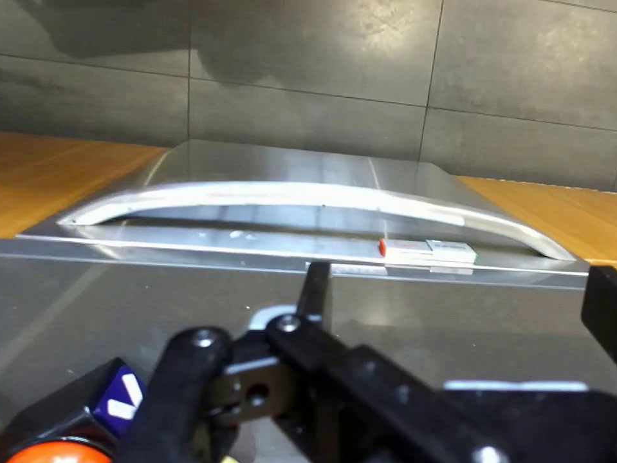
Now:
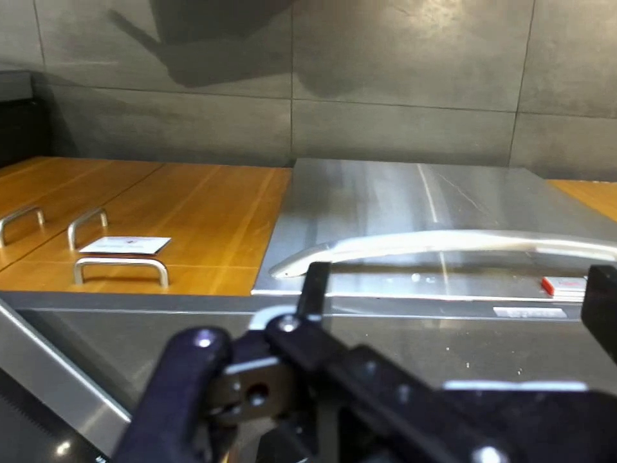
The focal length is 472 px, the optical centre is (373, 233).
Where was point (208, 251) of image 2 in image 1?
[17, 207]
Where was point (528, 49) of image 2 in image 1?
[438, 43]
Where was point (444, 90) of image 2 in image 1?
[352, 79]
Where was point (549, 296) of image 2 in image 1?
[381, 256]
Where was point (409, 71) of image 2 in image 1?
[316, 56]
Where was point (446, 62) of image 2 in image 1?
[355, 50]
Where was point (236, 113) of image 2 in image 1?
[127, 88]
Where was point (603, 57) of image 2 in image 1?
[512, 57]
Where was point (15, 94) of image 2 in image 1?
out of view
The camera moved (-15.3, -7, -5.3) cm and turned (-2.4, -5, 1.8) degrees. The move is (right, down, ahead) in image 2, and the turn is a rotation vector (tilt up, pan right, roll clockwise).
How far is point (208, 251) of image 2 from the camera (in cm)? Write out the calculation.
In image 1: (17, 207)
Lens distortion: small
Corrected for the turn = (17, 207) rotated by (2.4, 5, -1.8) degrees = (76, 199)
Disparity in x = 76 - 208 = -132 px
Pixels from centre = 76 - 373 = -297 px
Depth = (focal length * move right - pixels from centre * move ahead) / disparity = (472 * (-15.3) - (-297) * (-5.3)) / (-132) = (-7221.6 - 1574.1) / (-132) = -8795.7 / (-132) = 66.6 cm
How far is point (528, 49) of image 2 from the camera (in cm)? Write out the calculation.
In image 1: (438, 43)
Lens distortion: small
Corrected for the turn = (438, 43) rotated by (2.4, 5, -1.8) degrees = (476, 14)
Disparity in x = 476 - 528 = -52 px
Pixels from centre = 476 - 373 = 103 px
Depth = (focal length * move right - pixels from centre * move ahead) / disparity = (472 * (-15.3) - 103 * (-5.3)) / (-52) = (-7221.6 - (-545.9)) / (-52) = -6675.7 / (-52) = 128.4 cm
